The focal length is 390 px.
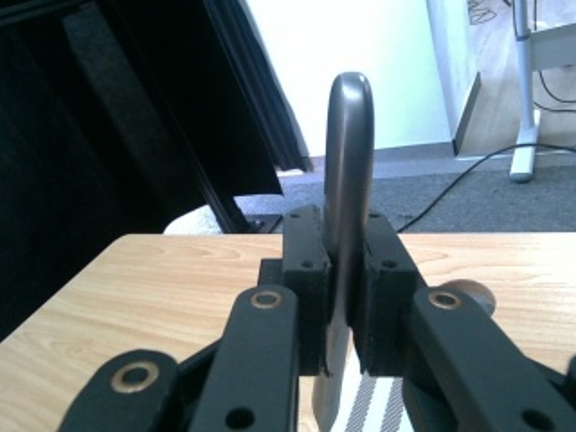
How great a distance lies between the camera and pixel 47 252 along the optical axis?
125.5 cm

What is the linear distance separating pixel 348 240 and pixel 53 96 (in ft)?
4.799

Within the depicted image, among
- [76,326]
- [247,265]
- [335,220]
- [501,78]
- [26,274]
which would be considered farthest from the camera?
[501,78]

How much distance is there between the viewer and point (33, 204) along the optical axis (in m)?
1.217

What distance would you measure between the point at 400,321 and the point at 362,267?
0.044 ft

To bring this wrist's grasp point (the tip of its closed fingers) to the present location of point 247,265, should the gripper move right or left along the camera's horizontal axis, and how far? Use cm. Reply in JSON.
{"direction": "left", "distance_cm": 5.8}

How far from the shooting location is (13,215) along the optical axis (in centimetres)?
117.3

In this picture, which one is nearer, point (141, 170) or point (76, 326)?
point (76, 326)

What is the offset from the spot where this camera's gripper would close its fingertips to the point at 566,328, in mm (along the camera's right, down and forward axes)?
(174, 66, 142)

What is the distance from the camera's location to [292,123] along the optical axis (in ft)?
6.595

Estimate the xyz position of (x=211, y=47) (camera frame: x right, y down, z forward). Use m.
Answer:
(-0.250, -0.551, 1.283)

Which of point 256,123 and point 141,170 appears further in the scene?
point 141,170

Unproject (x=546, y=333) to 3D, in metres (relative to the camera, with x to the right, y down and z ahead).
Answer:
(0.174, 0.079, 0.257)

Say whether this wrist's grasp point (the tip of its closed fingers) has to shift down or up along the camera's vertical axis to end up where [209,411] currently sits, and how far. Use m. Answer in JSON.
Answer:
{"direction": "down", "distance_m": 0.016}

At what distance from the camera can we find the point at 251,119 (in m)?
1.397

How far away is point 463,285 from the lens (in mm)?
315

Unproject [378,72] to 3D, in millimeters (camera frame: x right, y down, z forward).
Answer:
(383, -602, 1633)

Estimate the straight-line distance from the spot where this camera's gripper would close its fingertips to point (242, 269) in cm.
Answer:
35.1

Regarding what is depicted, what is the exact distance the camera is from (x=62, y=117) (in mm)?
1286

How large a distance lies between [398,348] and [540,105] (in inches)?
78.93

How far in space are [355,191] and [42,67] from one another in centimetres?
147.1

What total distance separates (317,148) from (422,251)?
5.634ft

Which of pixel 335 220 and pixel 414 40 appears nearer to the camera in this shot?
pixel 335 220

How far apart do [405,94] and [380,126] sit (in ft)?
0.635

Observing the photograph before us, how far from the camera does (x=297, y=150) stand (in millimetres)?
2081

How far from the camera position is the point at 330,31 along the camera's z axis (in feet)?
5.360

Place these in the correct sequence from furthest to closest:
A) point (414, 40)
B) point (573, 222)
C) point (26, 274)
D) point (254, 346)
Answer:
point (414, 40) > point (26, 274) > point (573, 222) > point (254, 346)
